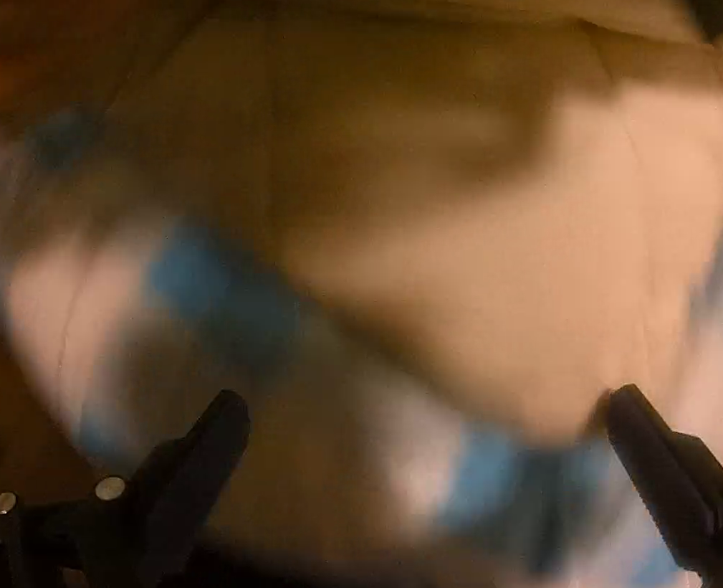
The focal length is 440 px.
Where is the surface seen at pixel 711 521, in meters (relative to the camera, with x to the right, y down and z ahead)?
(0.062, 0.044, 0.054)

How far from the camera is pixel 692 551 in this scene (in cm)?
5.6

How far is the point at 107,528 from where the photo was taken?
6.1cm

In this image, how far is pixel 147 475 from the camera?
0.079 m

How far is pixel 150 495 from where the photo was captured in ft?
0.240

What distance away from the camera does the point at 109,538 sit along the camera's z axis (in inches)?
2.31

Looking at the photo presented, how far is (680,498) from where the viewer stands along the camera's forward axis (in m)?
0.066

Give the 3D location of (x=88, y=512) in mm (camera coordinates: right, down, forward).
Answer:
(-53, 41, 64)

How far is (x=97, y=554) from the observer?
54 millimetres

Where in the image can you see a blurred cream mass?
(498, 222)

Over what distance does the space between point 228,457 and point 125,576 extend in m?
0.049

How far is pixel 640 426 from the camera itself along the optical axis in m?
0.090
